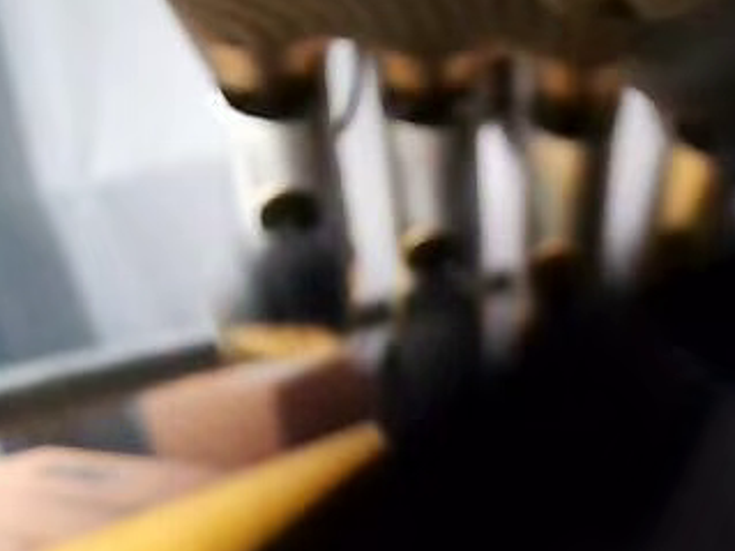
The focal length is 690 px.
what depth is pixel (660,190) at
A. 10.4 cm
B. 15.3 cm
A

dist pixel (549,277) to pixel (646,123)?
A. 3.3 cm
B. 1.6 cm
A

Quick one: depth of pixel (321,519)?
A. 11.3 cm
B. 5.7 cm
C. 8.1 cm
C

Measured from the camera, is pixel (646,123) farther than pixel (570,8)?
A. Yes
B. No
A

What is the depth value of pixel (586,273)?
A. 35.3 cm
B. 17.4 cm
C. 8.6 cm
C

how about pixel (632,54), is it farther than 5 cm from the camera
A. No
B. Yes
B

